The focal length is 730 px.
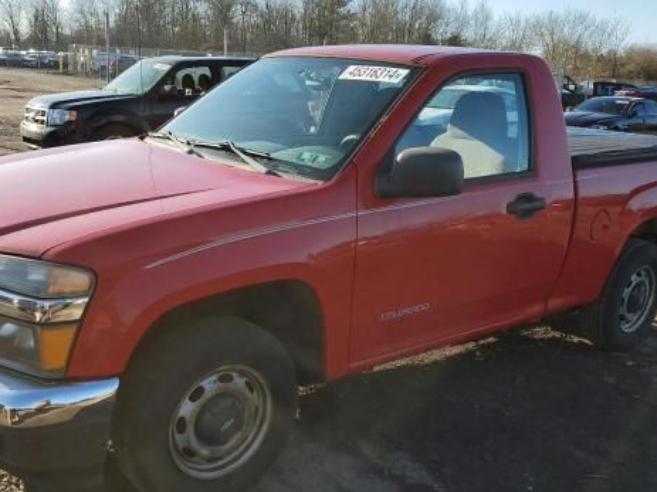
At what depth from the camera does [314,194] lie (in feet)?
10.1

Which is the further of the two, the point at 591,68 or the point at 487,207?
the point at 591,68

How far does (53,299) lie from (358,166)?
1.46 m

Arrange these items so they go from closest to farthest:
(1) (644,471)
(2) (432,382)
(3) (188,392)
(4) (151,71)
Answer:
(3) (188,392)
(1) (644,471)
(2) (432,382)
(4) (151,71)

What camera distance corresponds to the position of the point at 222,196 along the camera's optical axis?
297cm

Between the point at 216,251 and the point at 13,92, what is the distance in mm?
31279

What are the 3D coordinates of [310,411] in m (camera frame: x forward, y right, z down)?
(4.06, -0.10, 0.94)

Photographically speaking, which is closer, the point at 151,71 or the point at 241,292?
the point at 241,292

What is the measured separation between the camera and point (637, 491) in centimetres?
349

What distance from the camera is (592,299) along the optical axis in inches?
191

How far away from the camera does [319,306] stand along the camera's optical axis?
316 cm

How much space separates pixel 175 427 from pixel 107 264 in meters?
0.78

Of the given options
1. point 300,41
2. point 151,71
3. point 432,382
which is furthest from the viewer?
point 300,41

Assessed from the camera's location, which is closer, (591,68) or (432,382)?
(432,382)

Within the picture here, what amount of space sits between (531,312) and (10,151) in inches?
437

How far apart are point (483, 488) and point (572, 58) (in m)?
62.3

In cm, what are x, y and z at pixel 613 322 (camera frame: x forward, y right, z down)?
(507, 198, 53)

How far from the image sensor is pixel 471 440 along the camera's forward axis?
12.6 feet

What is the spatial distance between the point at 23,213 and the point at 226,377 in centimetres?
104

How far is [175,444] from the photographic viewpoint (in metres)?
2.90

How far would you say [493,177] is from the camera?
387 centimetres

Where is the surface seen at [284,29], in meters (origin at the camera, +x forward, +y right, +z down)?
(63.04, -3.80, -18.68)

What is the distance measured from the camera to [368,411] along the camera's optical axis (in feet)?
13.4
